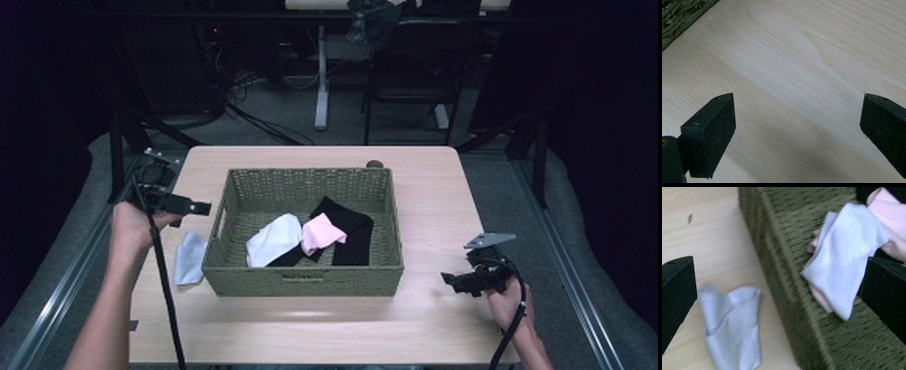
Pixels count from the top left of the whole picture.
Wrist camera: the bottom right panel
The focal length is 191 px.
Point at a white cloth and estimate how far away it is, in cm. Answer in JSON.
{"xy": [847, 253], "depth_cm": 25.8}
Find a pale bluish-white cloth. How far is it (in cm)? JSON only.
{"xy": [731, 327], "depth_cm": 25.5}
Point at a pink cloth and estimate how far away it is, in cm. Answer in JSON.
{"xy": [899, 218], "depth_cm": 29.8}
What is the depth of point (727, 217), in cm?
28.9
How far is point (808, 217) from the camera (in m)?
0.300
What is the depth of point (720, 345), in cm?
24.8
